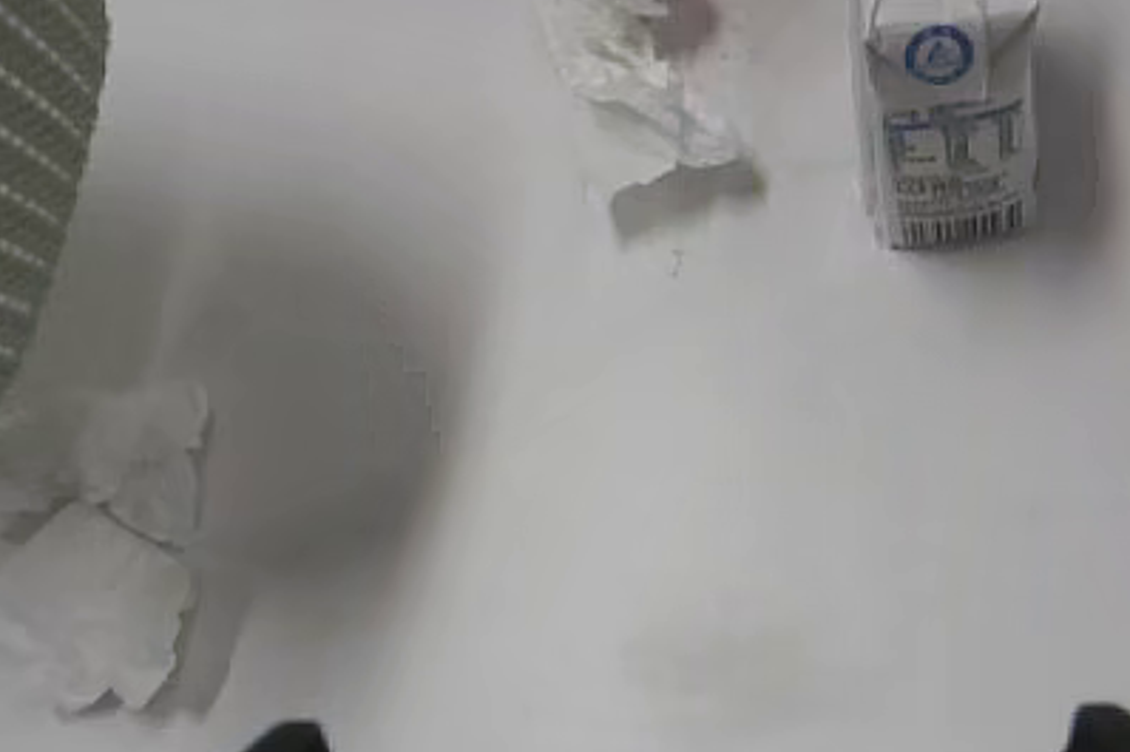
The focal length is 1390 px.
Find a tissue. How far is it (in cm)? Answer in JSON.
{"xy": [92, 603], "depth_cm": 38.7}
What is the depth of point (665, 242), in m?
0.393
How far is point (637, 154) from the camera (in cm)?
37.6
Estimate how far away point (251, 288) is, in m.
0.416
